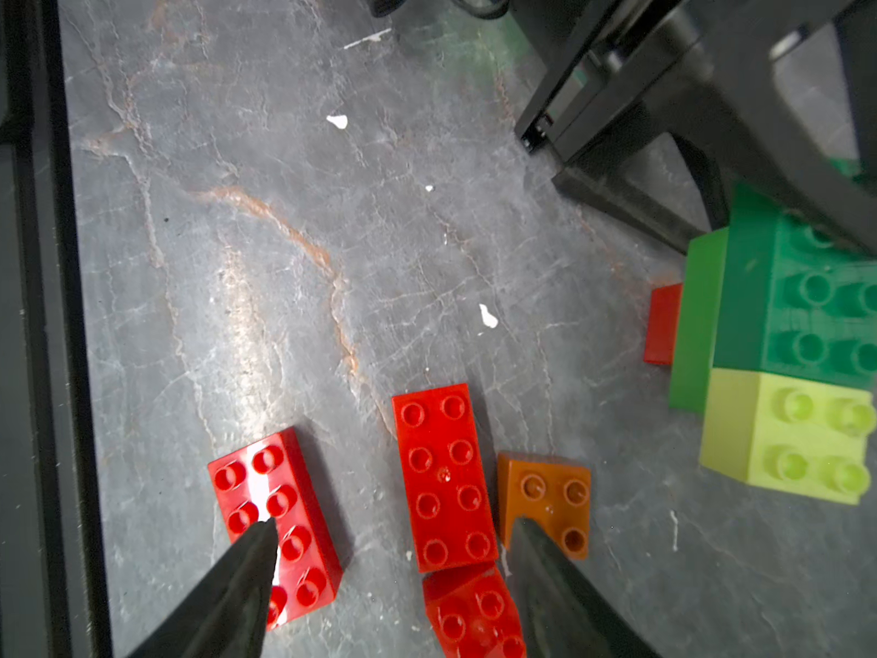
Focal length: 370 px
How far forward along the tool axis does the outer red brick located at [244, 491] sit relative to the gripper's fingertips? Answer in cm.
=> 4.1 centimetres.
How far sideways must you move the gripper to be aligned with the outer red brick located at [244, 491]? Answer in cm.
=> 6.1 centimetres left.
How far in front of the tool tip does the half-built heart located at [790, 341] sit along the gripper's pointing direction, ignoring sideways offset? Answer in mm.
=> 32 millimetres.
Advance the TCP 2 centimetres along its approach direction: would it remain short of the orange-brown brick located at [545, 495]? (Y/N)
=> Y.
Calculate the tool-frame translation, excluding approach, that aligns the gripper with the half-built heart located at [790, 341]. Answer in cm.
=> 11.3 centimetres right, 3.7 centimetres up.
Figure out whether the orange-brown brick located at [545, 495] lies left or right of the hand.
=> Right.
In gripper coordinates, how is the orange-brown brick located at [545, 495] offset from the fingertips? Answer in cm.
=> 5.7 centimetres right, 3.0 centimetres down, 3.9 centimetres forward.
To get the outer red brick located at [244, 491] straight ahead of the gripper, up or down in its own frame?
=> Down.
